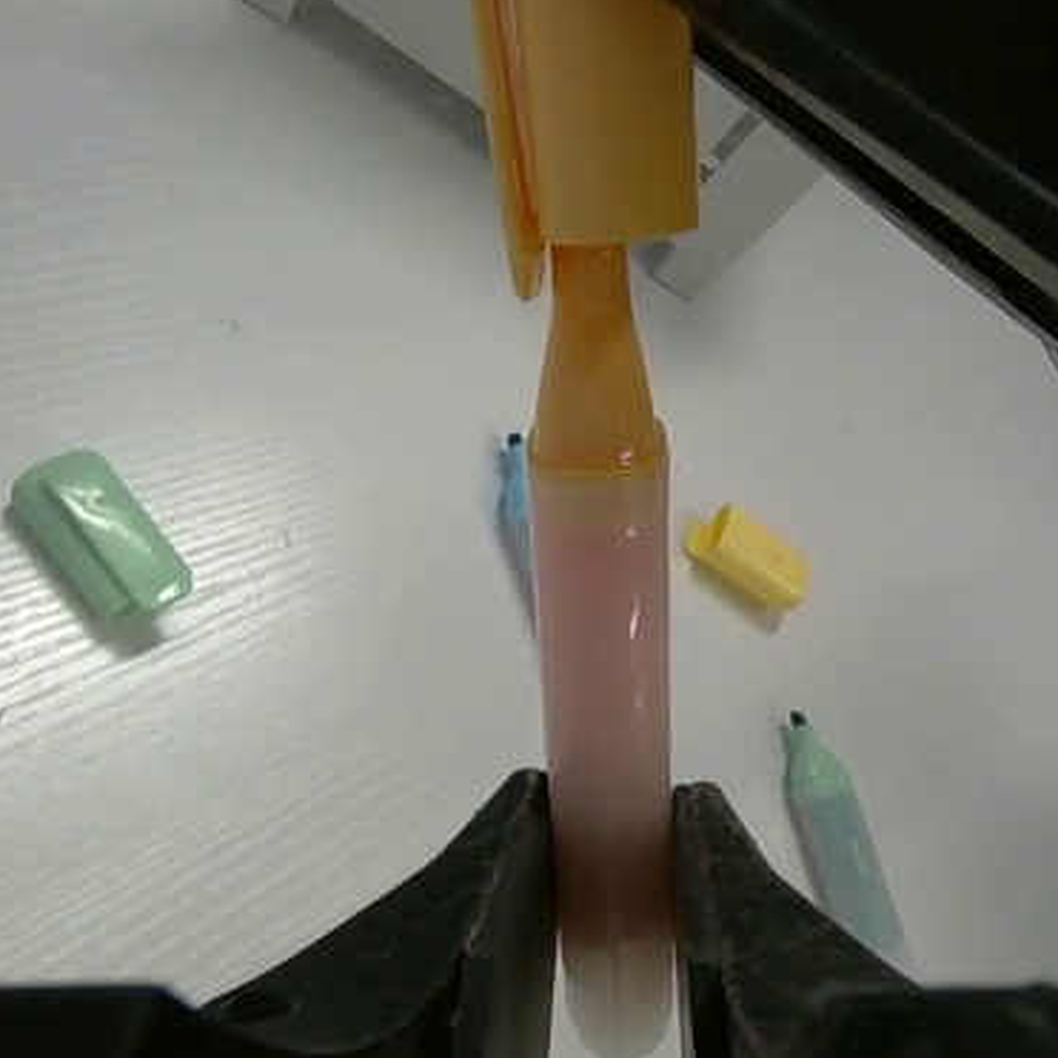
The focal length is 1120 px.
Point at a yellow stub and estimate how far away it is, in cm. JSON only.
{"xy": [731, 546], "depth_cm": 38.2}
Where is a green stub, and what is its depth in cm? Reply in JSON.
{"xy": [72, 503], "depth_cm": 25.7}
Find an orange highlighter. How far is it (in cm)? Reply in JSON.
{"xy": [586, 55], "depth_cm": 8.6}
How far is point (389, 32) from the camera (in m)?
0.357
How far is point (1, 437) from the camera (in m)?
0.267
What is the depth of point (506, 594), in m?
0.338
